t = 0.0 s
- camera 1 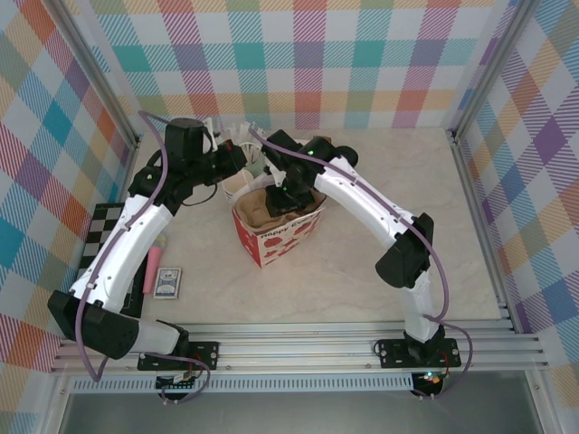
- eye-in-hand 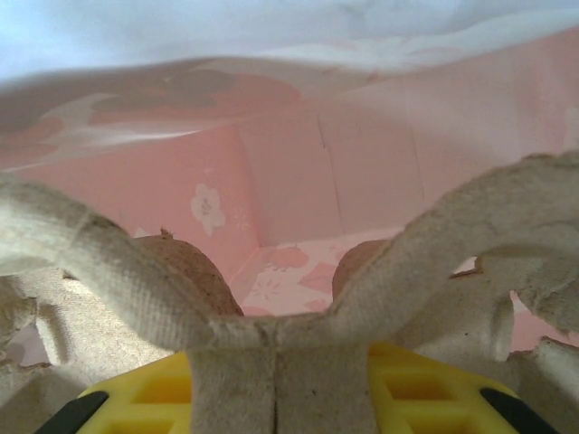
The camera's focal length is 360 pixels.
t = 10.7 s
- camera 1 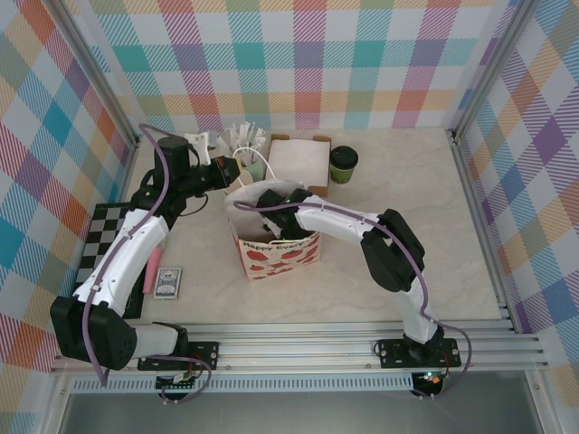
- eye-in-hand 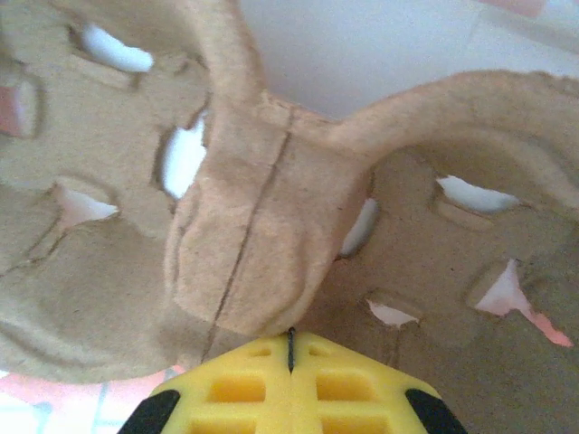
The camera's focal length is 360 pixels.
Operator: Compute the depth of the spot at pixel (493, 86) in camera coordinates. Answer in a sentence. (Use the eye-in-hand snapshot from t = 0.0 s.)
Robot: The depth of the spot at pixel (493, 86) is 0.245 meters.
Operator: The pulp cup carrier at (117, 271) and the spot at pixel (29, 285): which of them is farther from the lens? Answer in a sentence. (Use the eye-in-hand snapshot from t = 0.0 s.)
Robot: Comparing the pulp cup carrier at (117, 271) with the spot at pixel (29, 285), the object at greater depth is the spot at pixel (29, 285).
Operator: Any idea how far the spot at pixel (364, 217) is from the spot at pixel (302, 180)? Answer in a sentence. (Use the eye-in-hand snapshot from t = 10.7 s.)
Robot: A string stretched from the spot at pixel (364, 217) to the spot at pixel (302, 180) would measure 0.045 meters.
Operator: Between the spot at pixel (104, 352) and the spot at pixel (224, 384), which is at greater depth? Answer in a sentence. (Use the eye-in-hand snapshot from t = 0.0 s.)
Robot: Out of the spot at pixel (104, 352) and the spot at pixel (224, 384), the one further from the camera is the spot at pixel (104, 352).
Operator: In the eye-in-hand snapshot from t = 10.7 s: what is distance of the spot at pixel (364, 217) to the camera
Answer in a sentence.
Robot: By my estimate, the spot at pixel (364, 217) is 0.112 meters from the camera.
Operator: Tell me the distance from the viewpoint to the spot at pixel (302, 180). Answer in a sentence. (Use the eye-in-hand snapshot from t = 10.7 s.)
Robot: The distance between the lens and the spot at pixel (302, 180) is 0.073 meters.
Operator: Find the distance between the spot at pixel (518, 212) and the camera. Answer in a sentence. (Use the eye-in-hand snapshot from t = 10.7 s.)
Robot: The estimated depth of the spot at pixel (518, 212) from the camera is 0.103 meters.
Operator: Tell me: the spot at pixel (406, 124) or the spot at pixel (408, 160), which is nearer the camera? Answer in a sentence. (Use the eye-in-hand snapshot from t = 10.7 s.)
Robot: When the spot at pixel (406, 124) and the spot at pixel (408, 160) are compared by distance to the camera, the closer is the spot at pixel (406, 124).
